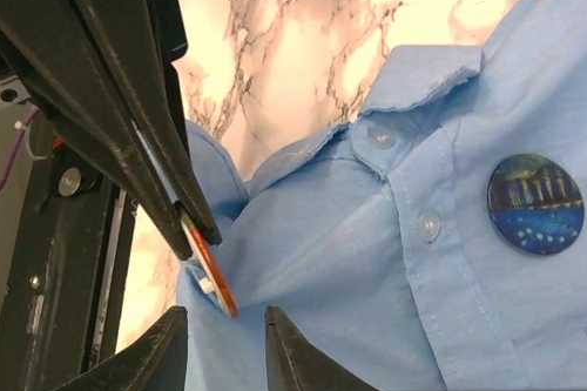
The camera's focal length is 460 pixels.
**In the direction the gripper is pointing, how far off is the small round dark blue pin at (537, 208)? [metres]**
0.066

**In the direction the gripper is pointing, how far off is the blue shirt at (362, 231)? [metres]**
0.055

**Does reaching the blue shirt at (362, 231) mean moving the hand left or right?**
right

**How far off is the orange-rimmed round badge at (213, 283) from whoever took this picture? [metres]**
0.143

**Looking at the image, is the small round dark blue pin at (537, 208) situated on the gripper's left or right?**
right

